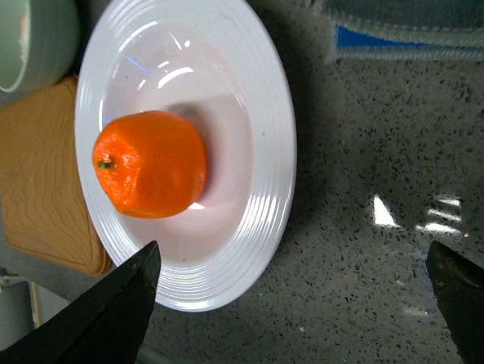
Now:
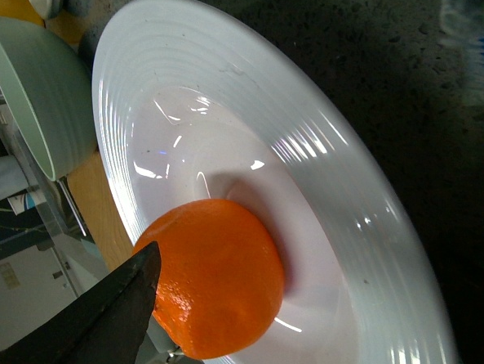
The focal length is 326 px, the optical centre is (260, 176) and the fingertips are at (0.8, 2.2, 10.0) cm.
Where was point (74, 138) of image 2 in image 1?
[52, 57]
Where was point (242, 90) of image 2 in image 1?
[226, 27]
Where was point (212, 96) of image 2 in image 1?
[204, 31]
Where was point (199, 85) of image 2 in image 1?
[197, 24]
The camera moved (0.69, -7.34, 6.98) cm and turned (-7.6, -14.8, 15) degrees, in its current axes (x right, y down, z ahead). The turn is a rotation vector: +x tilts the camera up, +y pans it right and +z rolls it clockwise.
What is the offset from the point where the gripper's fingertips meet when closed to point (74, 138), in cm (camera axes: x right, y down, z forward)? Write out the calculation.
Same point in image 1: (52, 57)
Lens distortion: small
With the camera's turn undone = (52, 57) rotated by (7.6, 14.8, -15) degrees = (123, 69)
Parallax in y = 69 - 138 = -69 px
Pixels from centre = 69 - 176 = -107 px
Depth = (focal length * move down - pixels from centre * move ahead) / parallax = (326 * (-7.34) - (-107) * 6.98) / (-69) = (-2392.84 - (-746.86)) / (-69) = -1645.98 / (-69) = 23.9 cm
Right of the camera = (x - centre x) * depth / focal length = (74 - 260) * 23.9 / 326 = -13.6 cm
Down from the camera = (y - centre y) * depth / focal length = (138 - 176) * 23.9 / 326 = -2.8 cm
Offset = (right, down, depth) - fingertips = (-13.6, -2.8, 23.9) - (0.8, 2.2, 10.0) = (-14.4, -5.0, 13.9) cm
Would closing now pinch that exact spot? no
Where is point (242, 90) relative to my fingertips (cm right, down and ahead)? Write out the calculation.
Same point in image 1: (226, 27)
Lens distortion: small
With the camera's turn undone = (226, 27) rotated by (7.6, 14.8, -15) degrees = (264, -23)
Parallax in y = -23 - 90 = -113 px
Pixels from centre = -23 - 176 = -199 px
Depth = (focal length * move down - pixels from centre * move ahead) / parallax = (326 * (-7.34) - (-199) * 6.98) / (-113) = (-2392.84 - (-1389.02)) / (-113) = -1003.82 / (-113) = 8.9 cm
Right of the camera = (x - centre x) * depth / focal length = (242 - 260) * 8.9 / 326 = -0.5 cm
Down from the camera = (y - centre y) * depth / focal length = (90 - 176) * 8.9 / 326 = -2.3 cm
Offset = (right, down, depth) - fingertips = (-0.5, -2.3, 8.9) - (0.8, 2.2, 10.0) = (-1.3, -4.5, -1.1) cm
Would closing now pinch that exact spot? no
